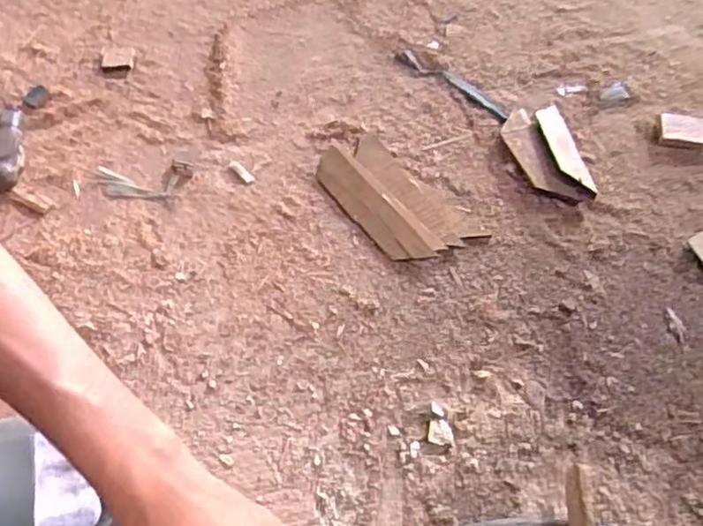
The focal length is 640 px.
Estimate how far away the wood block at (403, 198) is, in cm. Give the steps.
Edge pixels: (326, 150), (446, 250)
Physical size ~ 15.8 cm
Size in pixels = sqrt((446 - 326)**2 + (250 - 150)**2) = 156 px
Depth = focal length * physical size / size in pixels = 640 * 15.8 / 156 = 64.8 cm
